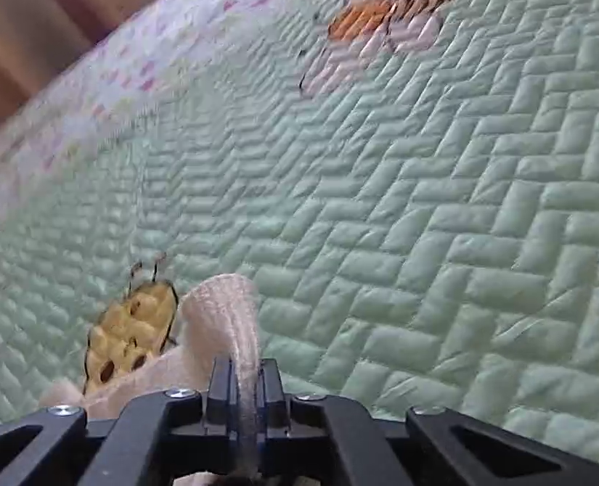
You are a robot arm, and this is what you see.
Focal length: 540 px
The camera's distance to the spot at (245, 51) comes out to 0.514m.
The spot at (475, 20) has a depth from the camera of 0.313m.
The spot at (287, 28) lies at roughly 0.492m from the camera.
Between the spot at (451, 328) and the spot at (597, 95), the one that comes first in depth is the spot at (451, 328).
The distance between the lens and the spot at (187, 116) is 0.477m.
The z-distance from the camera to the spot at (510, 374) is 0.161m.
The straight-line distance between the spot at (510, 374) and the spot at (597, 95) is 0.140m.
